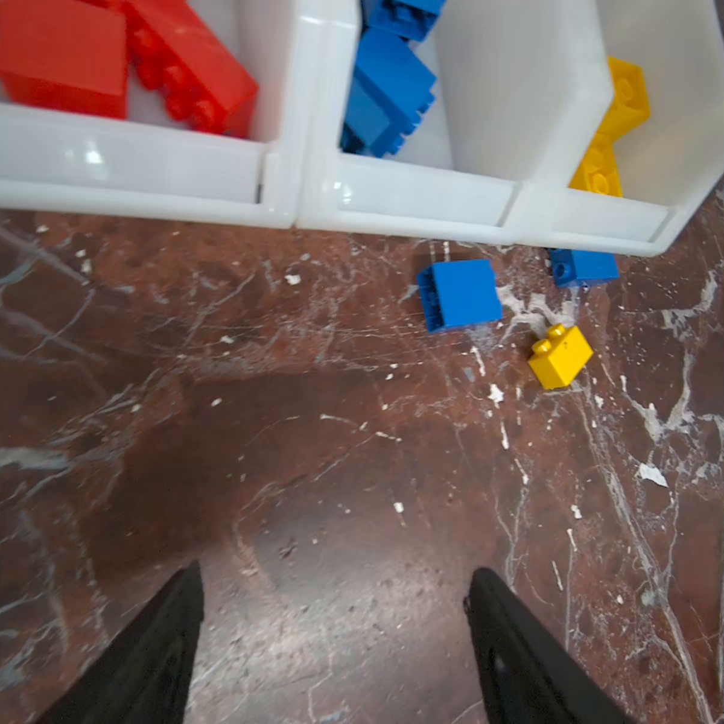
Estimate the small yellow lego at (563, 353)'s real width, not how big it looks in the image. I need it in cm.
3.6 cm.

Hey, which is nearer the camera, the blue brick at (406, 26) or the small yellow lego at (563, 353)?
The blue brick.

Which of these is closer to the viewer: the blue lego at (455, 285) or the yellow brick at (628, 114)?
The blue lego.

